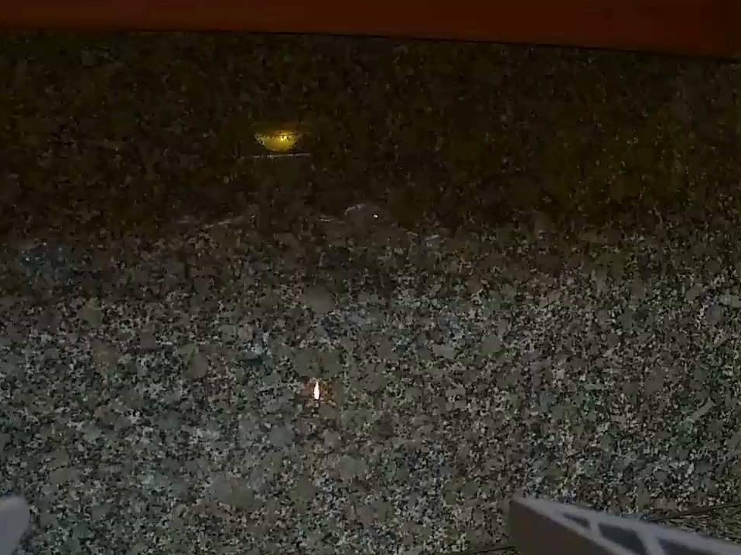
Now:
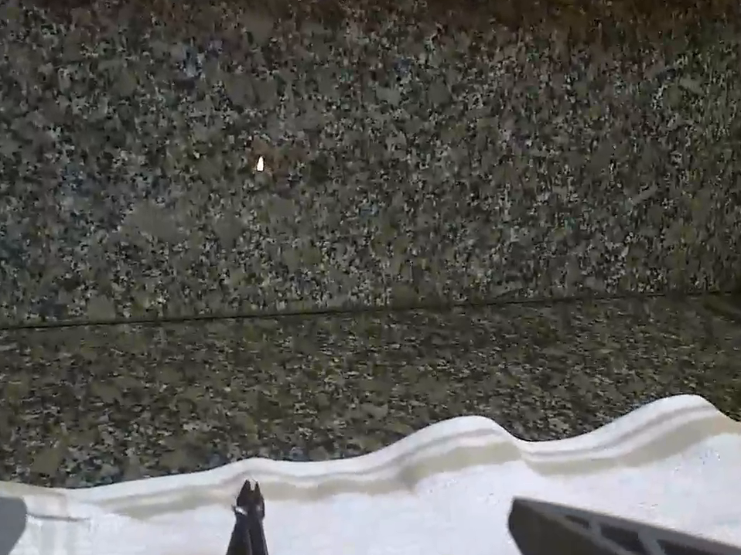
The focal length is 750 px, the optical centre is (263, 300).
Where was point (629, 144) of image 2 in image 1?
[679, 365]
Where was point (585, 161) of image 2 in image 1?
[640, 388]
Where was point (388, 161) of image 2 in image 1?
[450, 412]
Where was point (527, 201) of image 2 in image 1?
[589, 433]
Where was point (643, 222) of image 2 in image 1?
[704, 437]
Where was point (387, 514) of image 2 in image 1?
out of view
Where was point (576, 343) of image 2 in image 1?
out of view
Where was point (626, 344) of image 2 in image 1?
out of view
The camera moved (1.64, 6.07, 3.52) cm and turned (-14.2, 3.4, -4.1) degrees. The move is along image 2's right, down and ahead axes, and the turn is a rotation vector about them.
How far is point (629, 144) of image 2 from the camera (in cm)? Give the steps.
Same point in image 1: (679, 365)
Lens distortion: too large to triangulate
Depth by eye ≈ 68.2 cm
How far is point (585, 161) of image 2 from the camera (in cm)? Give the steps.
Same point in image 1: (640, 388)
Lens distortion: too large to triangulate
Depth by eye ≈ 67.4 cm
